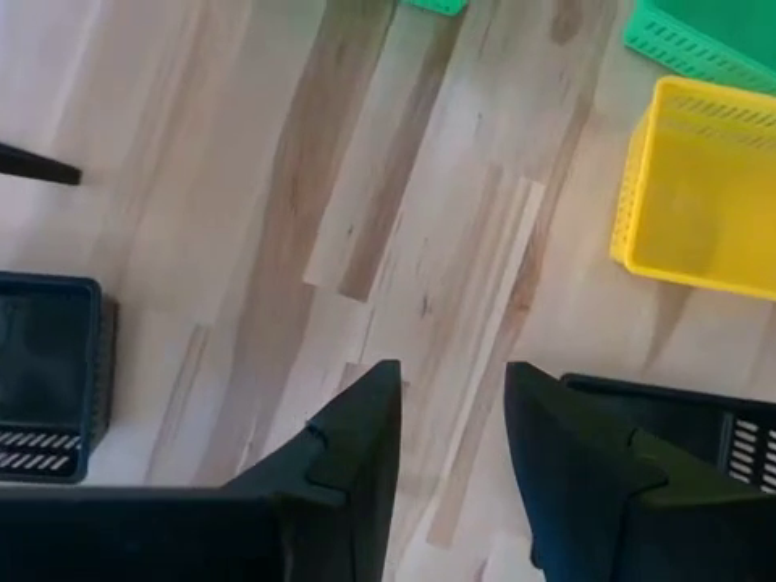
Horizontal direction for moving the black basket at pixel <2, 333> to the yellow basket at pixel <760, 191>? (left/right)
right
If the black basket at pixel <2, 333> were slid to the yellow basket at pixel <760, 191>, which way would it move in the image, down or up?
up
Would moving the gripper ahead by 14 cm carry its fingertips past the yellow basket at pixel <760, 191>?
no
